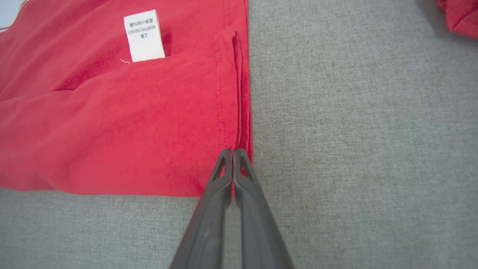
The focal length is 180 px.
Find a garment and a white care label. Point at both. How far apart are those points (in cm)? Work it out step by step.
Garment: pixel (120, 126), depth: about 12.2 cm
White care label: pixel (142, 23), depth: about 13.1 cm
Difference in the image plane: about 7.6 cm
Depth difference = 13.1 - 12.2 = 0.9 cm
Distance = sqrt(difference in the image plane^2 + depth difference^2) = sqrt(7.6^2 + 0.9^2) = 7.7 cm
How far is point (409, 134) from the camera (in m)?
0.098
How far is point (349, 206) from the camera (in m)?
0.095
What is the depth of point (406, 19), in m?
0.118
